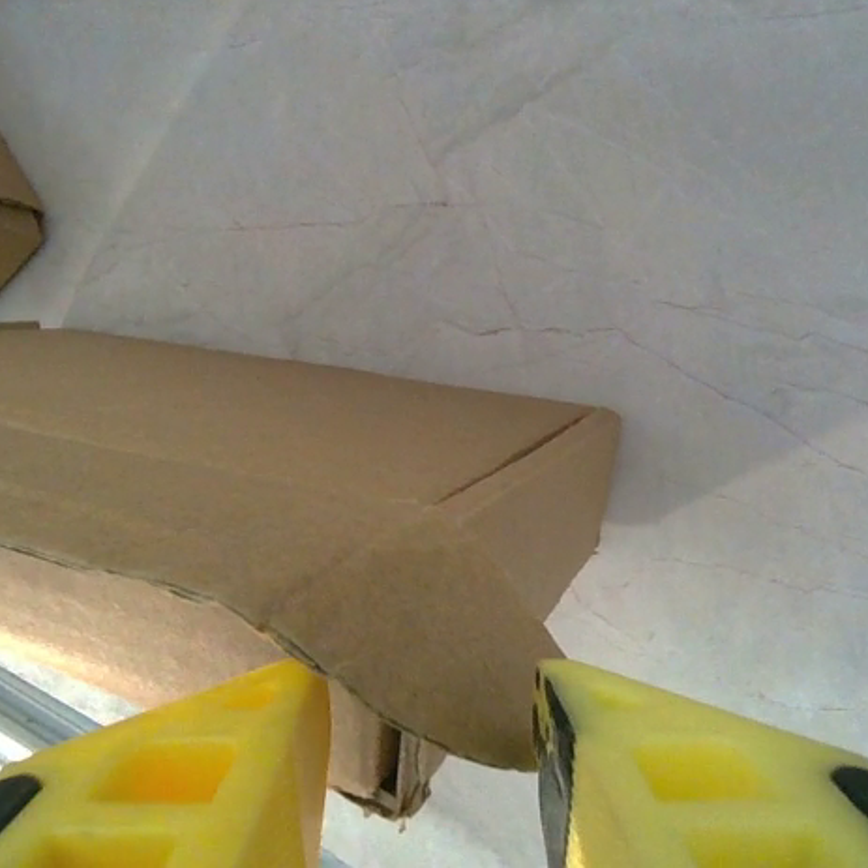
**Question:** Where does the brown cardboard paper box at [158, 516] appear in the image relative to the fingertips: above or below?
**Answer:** Above

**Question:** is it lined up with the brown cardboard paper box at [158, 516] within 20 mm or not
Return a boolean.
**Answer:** False

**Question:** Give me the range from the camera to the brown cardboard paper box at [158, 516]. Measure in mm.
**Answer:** 121 mm

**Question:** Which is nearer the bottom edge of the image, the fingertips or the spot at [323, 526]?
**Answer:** The fingertips

